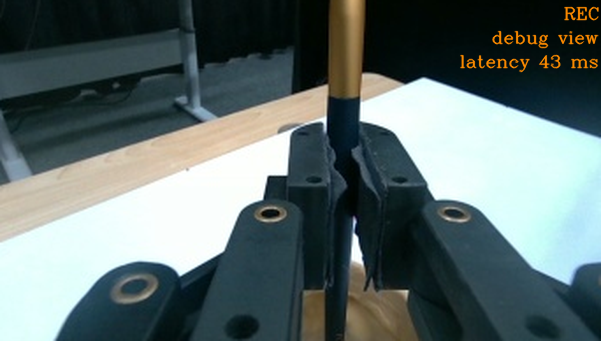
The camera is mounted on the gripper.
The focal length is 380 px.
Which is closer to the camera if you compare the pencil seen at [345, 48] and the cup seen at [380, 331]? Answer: The pencil sits closer.
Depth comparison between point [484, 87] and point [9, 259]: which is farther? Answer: My answer is point [484, 87].
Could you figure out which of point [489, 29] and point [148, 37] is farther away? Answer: Point [148, 37] lies farther out.
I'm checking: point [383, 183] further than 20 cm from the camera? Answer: No
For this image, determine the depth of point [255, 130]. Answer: I'd estimate 43.7 cm.
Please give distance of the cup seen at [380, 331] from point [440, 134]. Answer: Looks like 32.9 cm.
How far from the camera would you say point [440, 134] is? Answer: The camera is 42.8 cm from point [440, 134].
